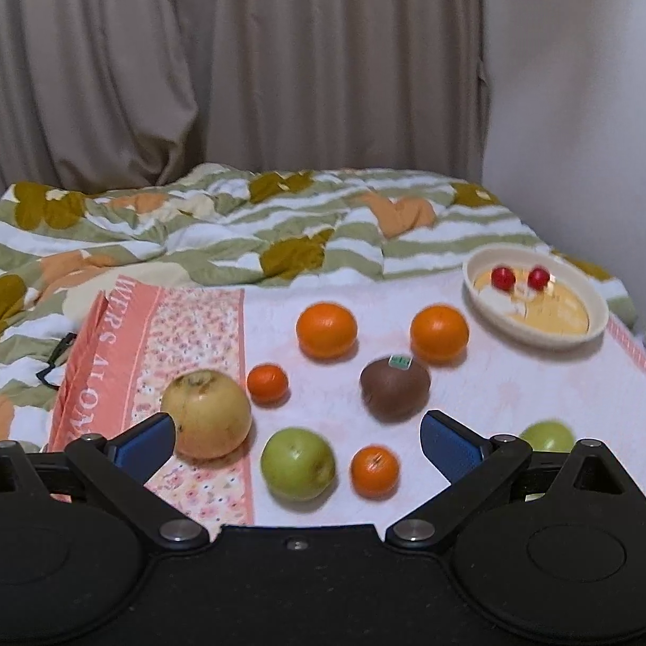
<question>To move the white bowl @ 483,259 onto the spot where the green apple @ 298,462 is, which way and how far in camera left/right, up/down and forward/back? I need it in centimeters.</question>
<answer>24.6 centimetres left, 17.9 centimetres down and 22.8 centimetres back</answer>
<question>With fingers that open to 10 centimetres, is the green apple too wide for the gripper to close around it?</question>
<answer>no</answer>
